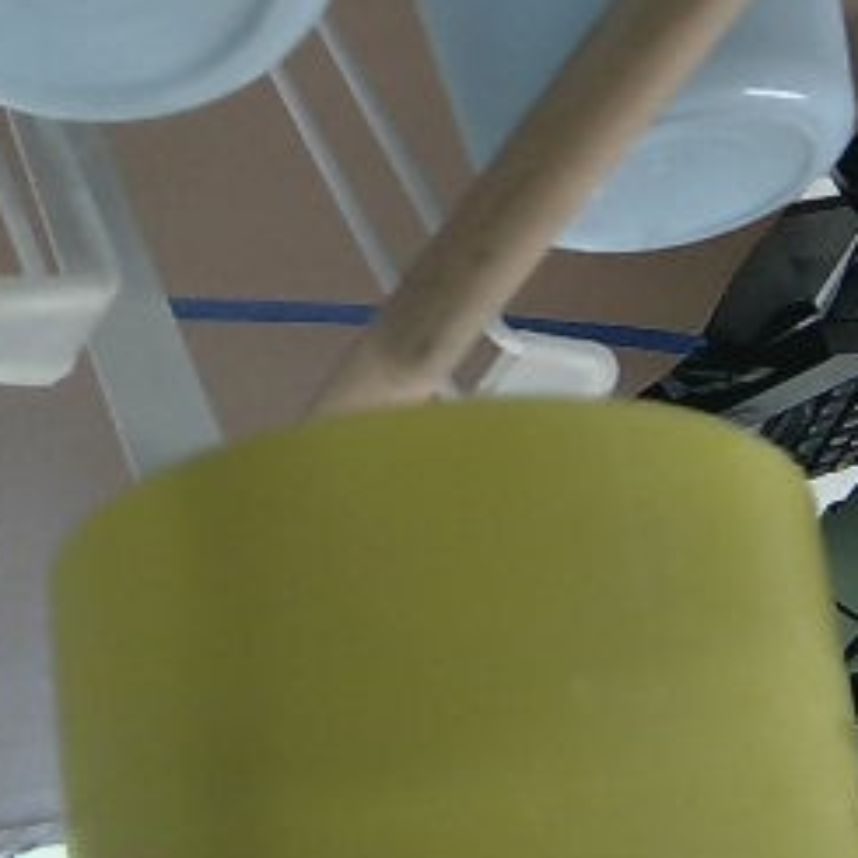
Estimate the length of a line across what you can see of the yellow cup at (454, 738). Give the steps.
Physical span ≈ 6.0 cm
Opposite edges: (64, 738), (852, 738)
Apparent span = 852 − 64 = 788 px
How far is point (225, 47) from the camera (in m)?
0.18
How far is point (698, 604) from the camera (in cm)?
11.3
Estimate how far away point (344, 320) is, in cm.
53.2
